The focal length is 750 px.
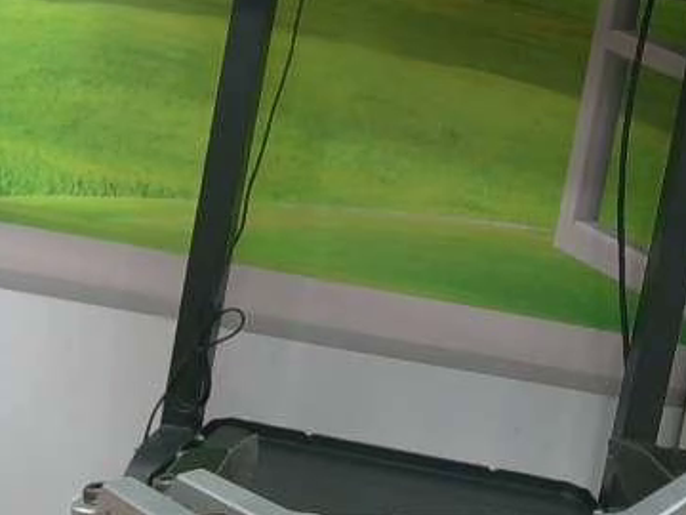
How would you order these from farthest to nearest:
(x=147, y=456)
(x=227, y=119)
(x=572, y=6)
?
(x=572, y=6)
(x=227, y=119)
(x=147, y=456)

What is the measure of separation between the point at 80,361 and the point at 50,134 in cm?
29.2

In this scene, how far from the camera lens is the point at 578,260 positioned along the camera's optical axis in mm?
953

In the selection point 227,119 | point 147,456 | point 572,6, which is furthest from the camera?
point 572,6

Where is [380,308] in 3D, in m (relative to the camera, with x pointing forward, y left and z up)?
(0.967, -0.049, -0.066)

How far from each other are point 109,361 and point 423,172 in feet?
1.553

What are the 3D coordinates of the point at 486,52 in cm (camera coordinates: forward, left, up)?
(94.6, -18.4, 26.0)

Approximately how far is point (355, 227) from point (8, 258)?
44.5cm

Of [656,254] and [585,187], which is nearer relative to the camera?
[656,254]

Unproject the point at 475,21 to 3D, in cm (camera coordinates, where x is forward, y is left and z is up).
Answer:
(94.5, -16.9, 29.8)

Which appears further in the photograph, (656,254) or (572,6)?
(572,6)

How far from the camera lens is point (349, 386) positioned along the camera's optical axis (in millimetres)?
975

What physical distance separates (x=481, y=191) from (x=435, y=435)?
12.80 inches

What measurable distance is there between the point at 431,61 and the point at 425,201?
176 millimetres

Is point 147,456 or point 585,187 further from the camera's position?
point 585,187

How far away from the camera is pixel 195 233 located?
850 millimetres

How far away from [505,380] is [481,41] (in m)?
0.439

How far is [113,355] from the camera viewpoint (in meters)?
0.985

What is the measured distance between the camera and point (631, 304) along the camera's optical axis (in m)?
0.950

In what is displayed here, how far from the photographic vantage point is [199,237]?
0.847m

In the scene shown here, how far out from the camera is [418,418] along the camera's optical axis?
3.191ft

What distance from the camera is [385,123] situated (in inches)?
37.63

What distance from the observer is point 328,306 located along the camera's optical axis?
970 millimetres
